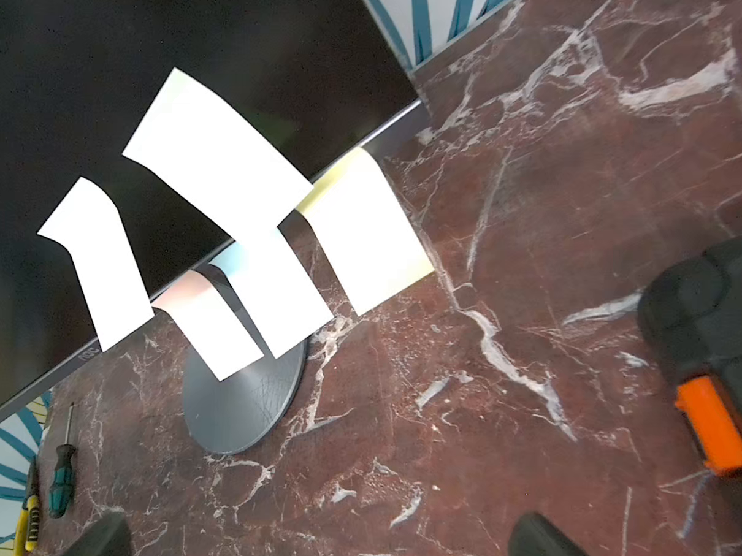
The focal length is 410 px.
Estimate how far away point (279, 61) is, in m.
0.172
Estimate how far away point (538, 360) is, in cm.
29.5
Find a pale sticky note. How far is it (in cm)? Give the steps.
Pixel: (375, 254)
Edge pixels: (328, 170), (397, 292)
Size in pixels = √((397 − 328)² + (292 − 170)²) = 140 px
Physical size ≈ 7.3 cm
Depth = focal length × physical size / size in pixels = 410 × 7.3 / 140 = 21.4 cm
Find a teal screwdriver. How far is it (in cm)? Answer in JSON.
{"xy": [65, 471], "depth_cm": 63.2}
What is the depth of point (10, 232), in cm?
22.5
